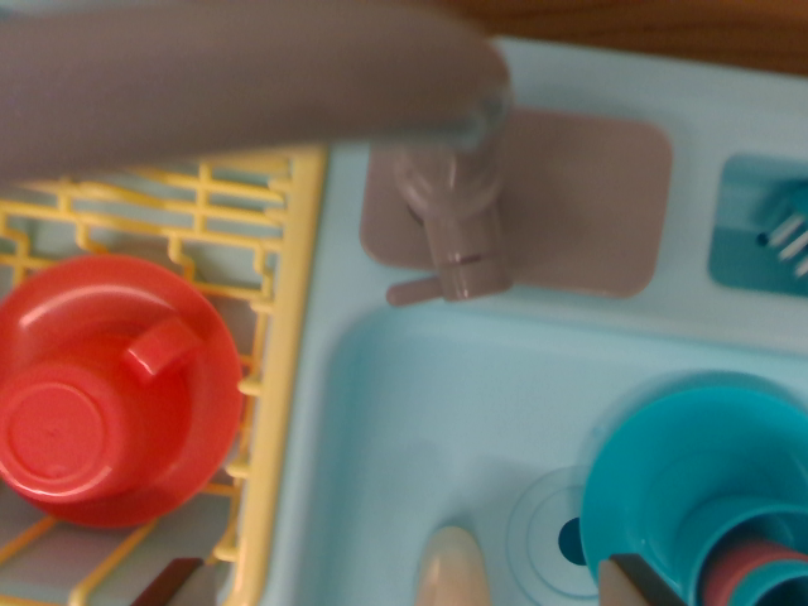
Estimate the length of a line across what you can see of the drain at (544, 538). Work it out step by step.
Real size ≈ 2.8 cm
Edges: (506, 542), (578, 536)
Size in pixels = √((578 - 506)² + (542 - 536)²) = 72 px
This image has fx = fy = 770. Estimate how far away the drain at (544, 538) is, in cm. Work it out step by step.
Depth = focal length × real size / size in pixels = 770 × 2.8 / 72 = 29.9 cm
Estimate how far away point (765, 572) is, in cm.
22.4
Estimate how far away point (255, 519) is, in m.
0.231
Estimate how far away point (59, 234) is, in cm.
29.6
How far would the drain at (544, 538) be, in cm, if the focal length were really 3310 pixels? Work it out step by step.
Depth = focal length × real size / size in pixels = 3310 × 2.8 / 72 = 128.7 cm
